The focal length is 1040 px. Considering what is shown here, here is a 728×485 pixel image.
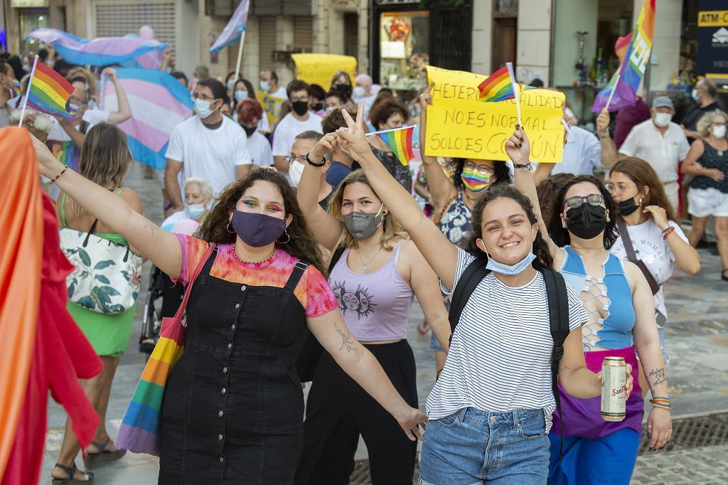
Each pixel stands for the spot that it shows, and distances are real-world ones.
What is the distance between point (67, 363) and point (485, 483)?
1637mm

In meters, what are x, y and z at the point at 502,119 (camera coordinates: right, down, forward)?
(0.88, -0.78, 6.54)

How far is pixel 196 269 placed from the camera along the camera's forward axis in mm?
4047

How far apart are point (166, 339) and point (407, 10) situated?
62.8ft

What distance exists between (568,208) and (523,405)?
1.27 m

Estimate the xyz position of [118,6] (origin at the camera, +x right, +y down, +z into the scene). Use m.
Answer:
(-9.04, -8.67, 38.19)

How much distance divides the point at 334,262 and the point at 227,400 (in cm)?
145

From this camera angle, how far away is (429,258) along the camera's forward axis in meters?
4.10

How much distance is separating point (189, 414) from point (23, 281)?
1223 millimetres

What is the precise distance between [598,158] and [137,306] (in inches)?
189

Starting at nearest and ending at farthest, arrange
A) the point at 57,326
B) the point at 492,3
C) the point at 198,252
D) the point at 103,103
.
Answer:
the point at 57,326
the point at 198,252
the point at 103,103
the point at 492,3

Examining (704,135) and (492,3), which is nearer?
(704,135)

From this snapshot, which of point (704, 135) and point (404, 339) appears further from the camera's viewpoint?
point (704, 135)

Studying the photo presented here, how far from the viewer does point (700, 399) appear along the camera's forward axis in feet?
24.0

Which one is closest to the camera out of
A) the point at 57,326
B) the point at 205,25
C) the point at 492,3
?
the point at 57,326

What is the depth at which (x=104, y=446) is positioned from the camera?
6.16 meters

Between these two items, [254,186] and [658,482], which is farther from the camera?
[658,482]

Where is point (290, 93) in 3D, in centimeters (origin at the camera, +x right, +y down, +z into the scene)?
(-80, -161, 1122)

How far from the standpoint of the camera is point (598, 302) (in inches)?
181

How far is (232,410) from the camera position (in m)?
3.91

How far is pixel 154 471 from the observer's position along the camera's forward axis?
5930 mm

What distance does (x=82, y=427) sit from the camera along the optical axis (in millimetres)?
3260

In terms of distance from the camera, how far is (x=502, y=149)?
21.5 feet
